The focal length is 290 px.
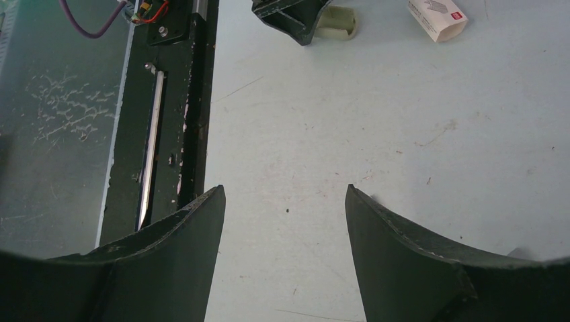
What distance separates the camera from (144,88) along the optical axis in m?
0.413

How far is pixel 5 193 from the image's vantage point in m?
0.472

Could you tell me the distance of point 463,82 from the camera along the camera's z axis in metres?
0.271

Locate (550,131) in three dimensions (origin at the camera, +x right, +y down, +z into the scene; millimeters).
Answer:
(219, -25, 239)

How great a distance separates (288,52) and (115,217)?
306 millimetres

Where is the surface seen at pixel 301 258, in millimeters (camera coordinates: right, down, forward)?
(14, 96, 286)

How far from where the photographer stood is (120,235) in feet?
1.202

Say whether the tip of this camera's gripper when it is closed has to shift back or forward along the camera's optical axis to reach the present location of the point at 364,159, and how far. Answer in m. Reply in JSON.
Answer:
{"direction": "forward", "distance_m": 0.138}

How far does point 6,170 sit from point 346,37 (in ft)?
1.922

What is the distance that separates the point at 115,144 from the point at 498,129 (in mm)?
455

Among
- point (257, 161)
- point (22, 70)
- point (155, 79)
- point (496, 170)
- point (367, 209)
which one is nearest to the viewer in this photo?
point (367, 209)

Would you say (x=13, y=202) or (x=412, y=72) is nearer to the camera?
(x=412, y=72)

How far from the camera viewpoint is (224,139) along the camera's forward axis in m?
0.351

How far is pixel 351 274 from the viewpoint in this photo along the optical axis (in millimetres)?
267

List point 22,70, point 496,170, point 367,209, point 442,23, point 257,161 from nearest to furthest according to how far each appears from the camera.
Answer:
point 367,209
point 496,170
point 442,23
point 257,161
point 22,70

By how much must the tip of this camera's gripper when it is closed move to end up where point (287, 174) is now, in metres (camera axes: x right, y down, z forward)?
(0.001, -0.002, 0.163)

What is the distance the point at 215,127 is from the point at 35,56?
17.68 inches

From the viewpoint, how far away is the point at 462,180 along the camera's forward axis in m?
0.253

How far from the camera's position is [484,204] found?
9.58 inches

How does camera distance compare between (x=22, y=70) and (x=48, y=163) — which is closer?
(x=48, y=163)

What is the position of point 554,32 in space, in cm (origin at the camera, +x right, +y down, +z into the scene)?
(23.6, -11.4, 25.4)

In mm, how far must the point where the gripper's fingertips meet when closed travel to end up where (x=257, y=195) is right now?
173

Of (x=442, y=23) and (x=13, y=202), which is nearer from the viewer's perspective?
(x=442, y=23)

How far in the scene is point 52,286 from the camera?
4.4 centimetres

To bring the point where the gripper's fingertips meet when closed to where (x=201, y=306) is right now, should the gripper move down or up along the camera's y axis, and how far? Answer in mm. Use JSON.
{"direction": "down", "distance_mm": 38}

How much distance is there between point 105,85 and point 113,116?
64mm

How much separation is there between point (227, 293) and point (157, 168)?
7.11 inches
